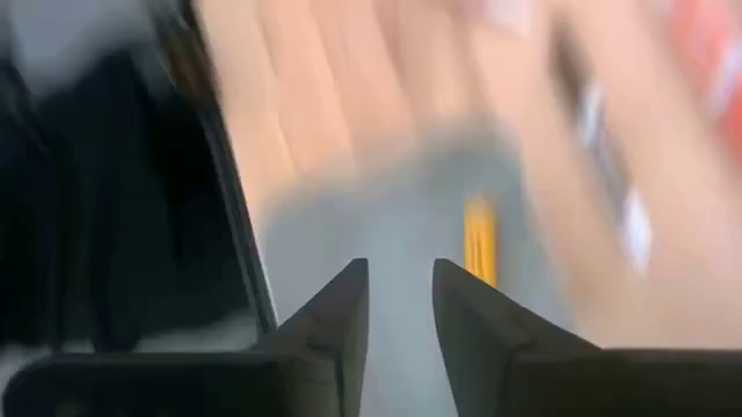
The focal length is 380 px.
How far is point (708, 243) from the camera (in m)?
0.20
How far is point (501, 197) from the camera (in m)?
0.25
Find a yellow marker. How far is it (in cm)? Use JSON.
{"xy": [480, 221], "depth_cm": 24.6}
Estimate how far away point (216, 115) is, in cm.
34.1
